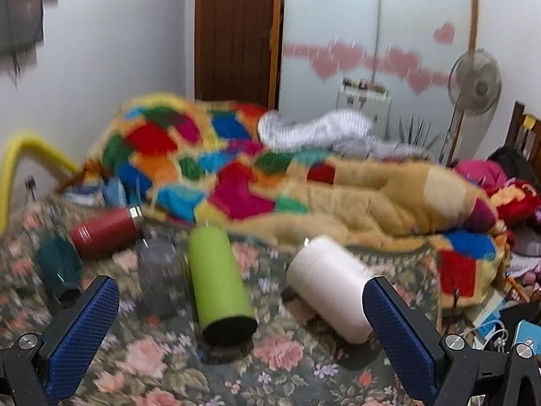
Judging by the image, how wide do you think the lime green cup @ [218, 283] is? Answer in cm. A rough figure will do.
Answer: Approximately 6 cm.
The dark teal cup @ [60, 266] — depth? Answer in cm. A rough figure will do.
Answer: Approximately 34 cm.
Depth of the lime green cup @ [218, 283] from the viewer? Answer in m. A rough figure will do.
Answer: Approximately 0.33 m.
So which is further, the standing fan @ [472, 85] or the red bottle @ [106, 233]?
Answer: The standing fan.
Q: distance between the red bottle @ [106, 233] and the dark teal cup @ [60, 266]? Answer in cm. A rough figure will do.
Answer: Approximately 10 cm.
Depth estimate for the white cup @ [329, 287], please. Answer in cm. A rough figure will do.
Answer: Approximately 31 cm.
